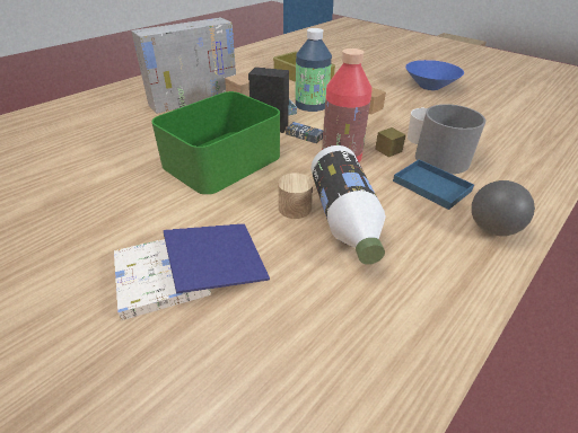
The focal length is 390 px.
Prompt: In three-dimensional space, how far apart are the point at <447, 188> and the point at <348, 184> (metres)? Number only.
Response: 0.199

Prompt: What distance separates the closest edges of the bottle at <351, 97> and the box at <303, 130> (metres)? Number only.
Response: 0.022

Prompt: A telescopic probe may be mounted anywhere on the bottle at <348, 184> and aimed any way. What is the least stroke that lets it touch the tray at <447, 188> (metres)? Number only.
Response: 0.064

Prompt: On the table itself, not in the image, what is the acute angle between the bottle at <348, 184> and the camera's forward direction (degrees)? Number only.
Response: 9

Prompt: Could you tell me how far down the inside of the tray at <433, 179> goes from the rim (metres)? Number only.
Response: 0.011

